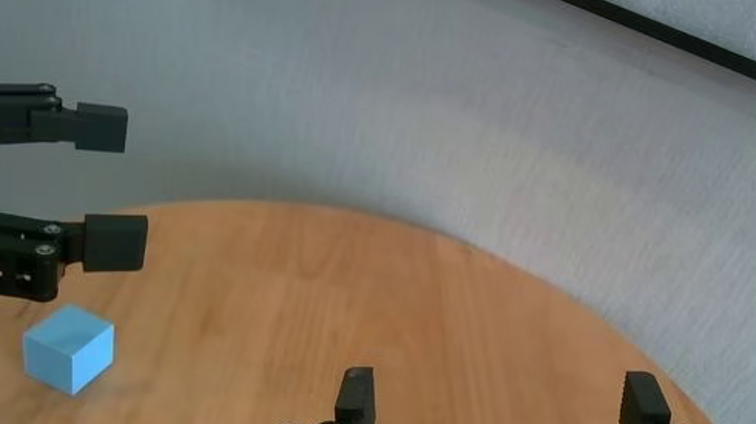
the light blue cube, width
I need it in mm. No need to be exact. 42 mm
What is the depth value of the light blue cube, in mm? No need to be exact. 317 mm
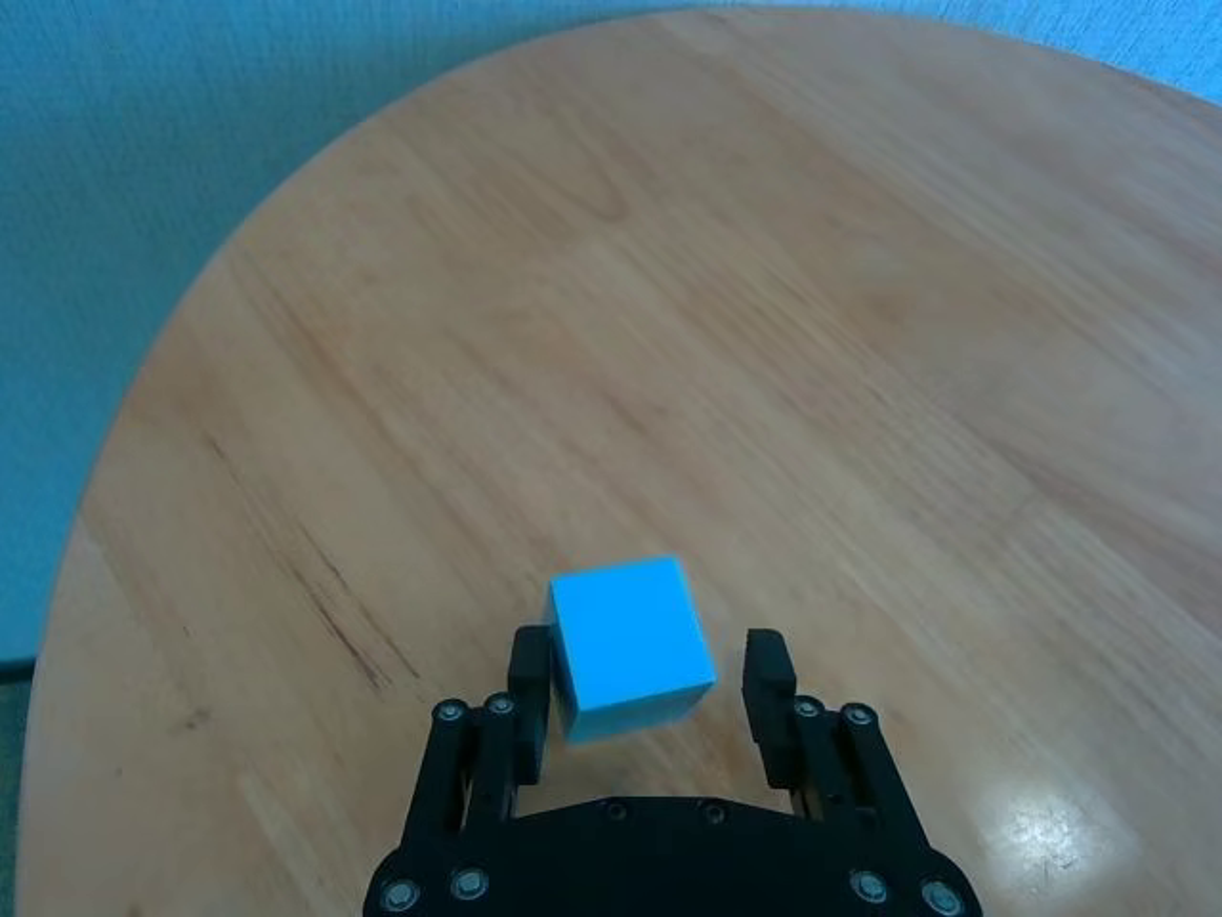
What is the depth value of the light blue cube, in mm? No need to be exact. 157 mm
